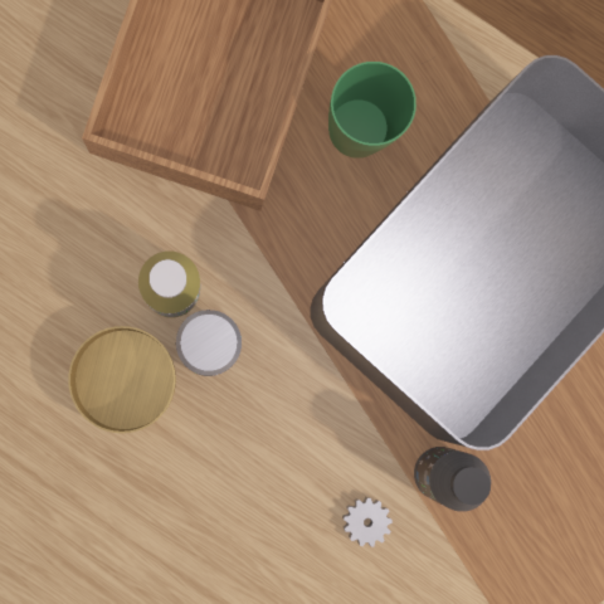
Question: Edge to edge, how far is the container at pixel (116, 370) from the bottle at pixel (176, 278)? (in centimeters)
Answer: 2.0 centimeters

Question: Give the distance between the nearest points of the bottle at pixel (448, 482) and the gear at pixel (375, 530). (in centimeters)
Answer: 3.4 centimeters

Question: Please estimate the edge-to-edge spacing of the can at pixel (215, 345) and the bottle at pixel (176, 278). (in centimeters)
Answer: 1.0 centimeters

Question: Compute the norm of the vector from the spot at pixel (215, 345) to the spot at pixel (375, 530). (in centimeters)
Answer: 24.5 centimeters

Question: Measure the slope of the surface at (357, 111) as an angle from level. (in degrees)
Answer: 0 deg

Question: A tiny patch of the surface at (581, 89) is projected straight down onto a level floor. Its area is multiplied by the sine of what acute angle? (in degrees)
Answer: 0 deg

